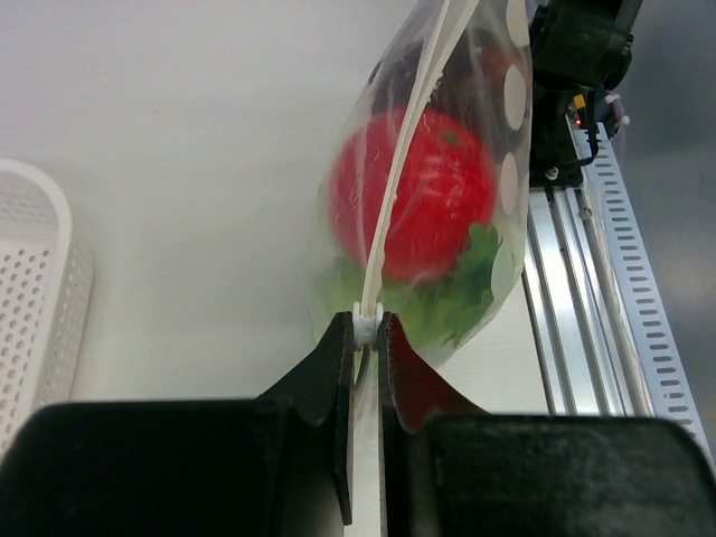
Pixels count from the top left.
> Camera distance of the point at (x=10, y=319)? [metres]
0.368 m
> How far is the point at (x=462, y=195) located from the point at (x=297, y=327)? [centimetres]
23.9 cm
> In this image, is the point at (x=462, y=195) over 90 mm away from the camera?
yes
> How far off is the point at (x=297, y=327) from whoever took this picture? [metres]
0.387 m
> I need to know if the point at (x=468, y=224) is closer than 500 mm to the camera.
yes
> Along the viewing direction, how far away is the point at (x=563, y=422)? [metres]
0.033 m
